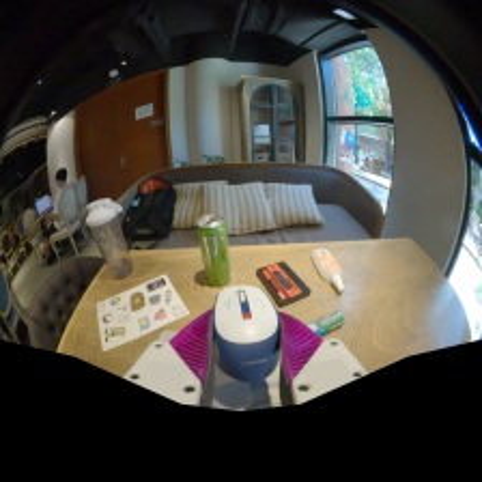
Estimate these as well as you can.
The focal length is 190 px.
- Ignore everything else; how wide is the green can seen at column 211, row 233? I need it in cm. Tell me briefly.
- Around 5.2 cm across.
